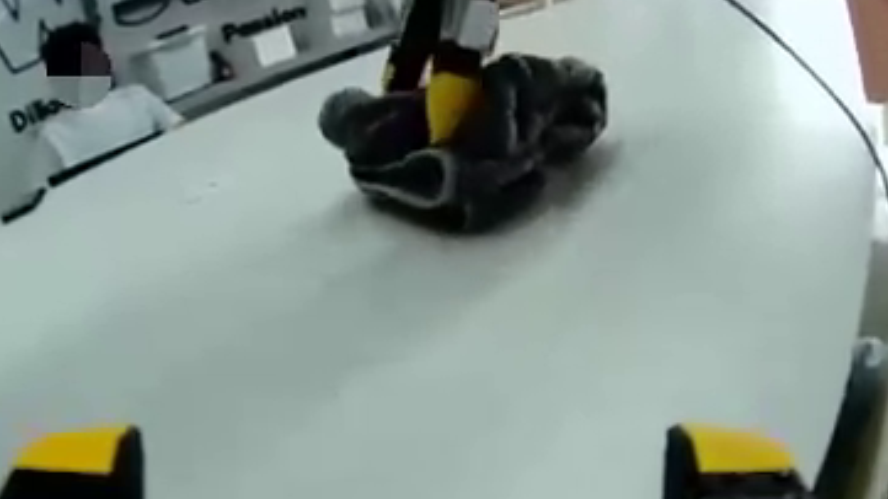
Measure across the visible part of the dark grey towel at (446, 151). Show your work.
Actual span ≈ 20.6 cm
Opposite edges: (350, 173), (605, 117)
Apparent span = √((605 - 350)² + (173 - 117)²) = 261 px
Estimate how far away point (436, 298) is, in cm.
28.5
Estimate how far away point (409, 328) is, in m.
0.266
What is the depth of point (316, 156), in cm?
64.2
